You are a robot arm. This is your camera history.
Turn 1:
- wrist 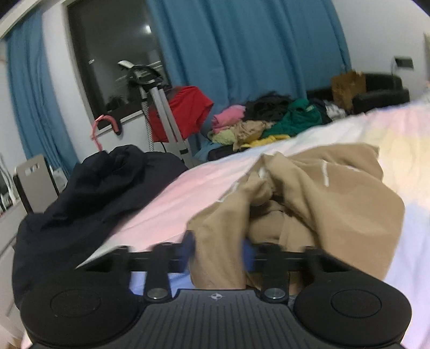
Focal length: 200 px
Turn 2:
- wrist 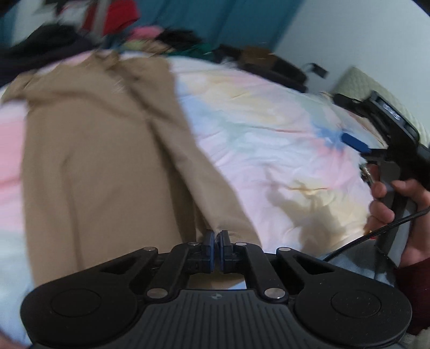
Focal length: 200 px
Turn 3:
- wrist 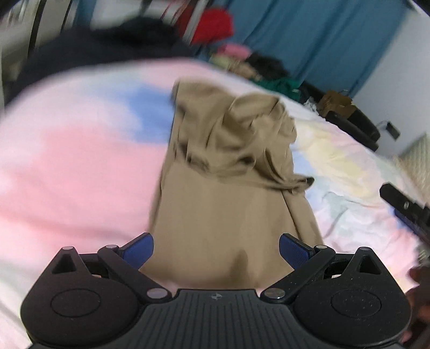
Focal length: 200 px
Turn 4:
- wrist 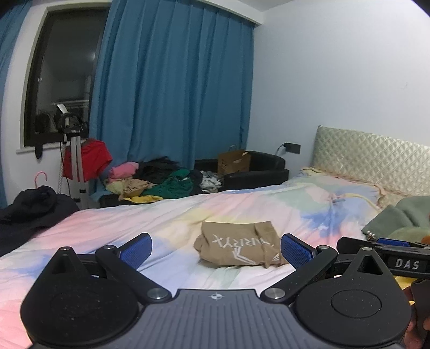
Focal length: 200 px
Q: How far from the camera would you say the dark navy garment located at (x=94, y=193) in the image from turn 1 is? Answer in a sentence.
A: The depth is 0.32 m.
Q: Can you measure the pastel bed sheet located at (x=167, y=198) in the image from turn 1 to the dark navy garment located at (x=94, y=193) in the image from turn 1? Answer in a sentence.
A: They're about 0.14 m apart.
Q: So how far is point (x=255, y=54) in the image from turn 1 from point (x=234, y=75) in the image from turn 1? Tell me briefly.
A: Estimated: 0.24 m.
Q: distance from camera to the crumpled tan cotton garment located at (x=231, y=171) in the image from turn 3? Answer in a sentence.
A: I'd estimate 0.28 m.
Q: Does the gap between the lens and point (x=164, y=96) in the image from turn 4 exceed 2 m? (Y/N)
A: N
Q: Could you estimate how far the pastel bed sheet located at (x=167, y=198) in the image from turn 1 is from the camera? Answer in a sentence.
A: The camera is 0.39 m from the pastel bed sheet located at (x=167, y=198) in the image from turn 1.
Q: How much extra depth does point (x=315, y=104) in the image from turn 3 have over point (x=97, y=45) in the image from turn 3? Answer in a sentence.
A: Point (x=315, y=104) in the image from turn 3 is 1.21 m farther back.
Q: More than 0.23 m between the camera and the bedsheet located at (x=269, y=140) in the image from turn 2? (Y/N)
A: Y
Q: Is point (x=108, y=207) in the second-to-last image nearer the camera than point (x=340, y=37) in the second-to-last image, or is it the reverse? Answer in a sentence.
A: Point (x=108, y=207) in the second-to-last image is nearer the lens.
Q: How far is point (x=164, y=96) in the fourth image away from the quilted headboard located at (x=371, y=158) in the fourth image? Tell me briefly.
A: About 1.79 m apart.
